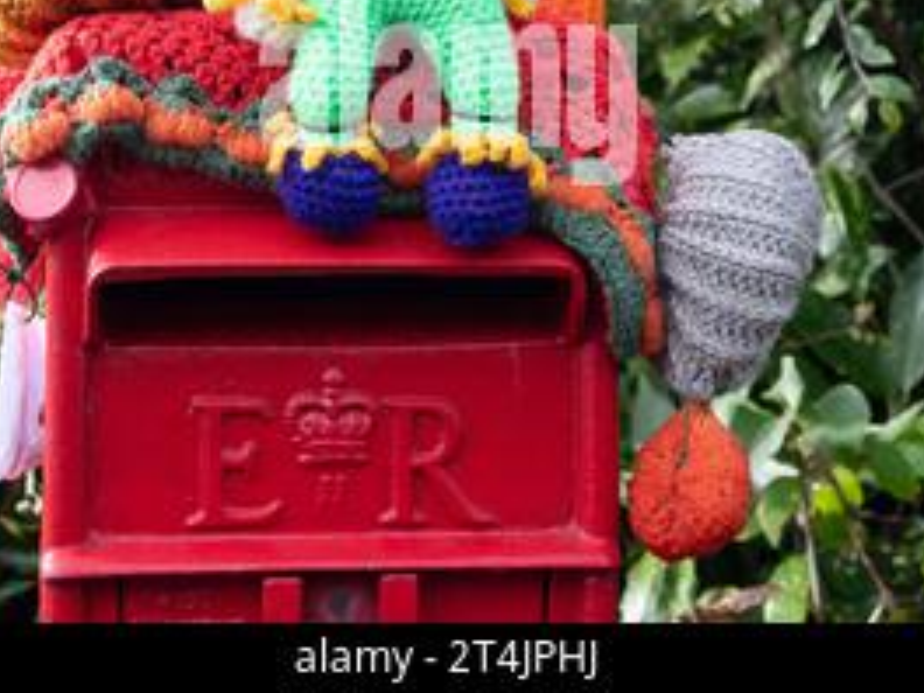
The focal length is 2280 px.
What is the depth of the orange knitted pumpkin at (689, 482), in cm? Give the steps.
Edge pixels: (689, 403), (689, 558)
Actual size ≈ 15.8 cm
Apparent size = 558 - 403 = 155 px
Distance = focal length × actual size / apparent size = 2280 × 15.8 / 155 = 232.4 cm
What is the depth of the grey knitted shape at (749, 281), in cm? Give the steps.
Edge pixels: (740, 129), (739, 390)
Actual size ≈ 25.9 cm
Apparent size = √((740 - 739)² + (390 - 129)²) = 261 px
Distance = focal length × actual size / apparent size = 2280 × 25.9 / 261 = 226.3 cm
